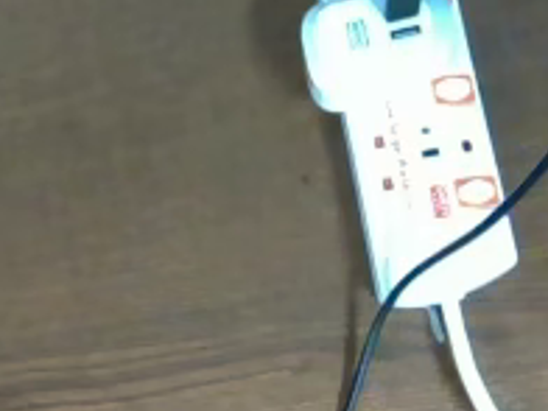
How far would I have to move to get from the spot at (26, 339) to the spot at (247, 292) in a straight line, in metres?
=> 0.125m.
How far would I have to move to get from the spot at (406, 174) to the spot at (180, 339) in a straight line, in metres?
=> 0.142m.
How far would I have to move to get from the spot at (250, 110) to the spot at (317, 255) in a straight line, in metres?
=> 0.091m.
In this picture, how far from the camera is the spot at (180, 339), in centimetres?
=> 49.6cm.
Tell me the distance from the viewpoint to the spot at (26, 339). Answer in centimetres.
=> 49.5cm.
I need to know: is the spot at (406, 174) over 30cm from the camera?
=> Yes.
